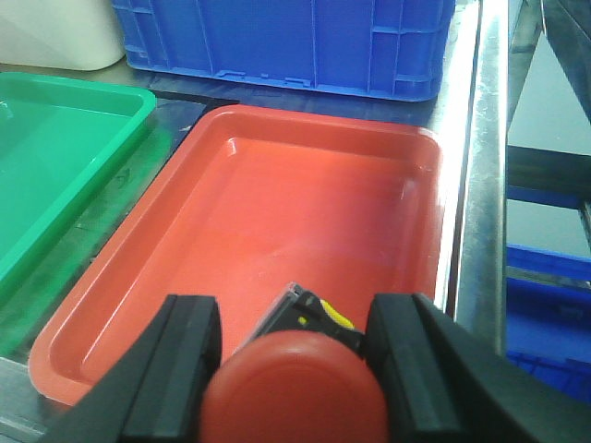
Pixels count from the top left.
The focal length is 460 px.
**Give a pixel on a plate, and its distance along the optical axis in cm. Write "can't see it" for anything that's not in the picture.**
can't see it

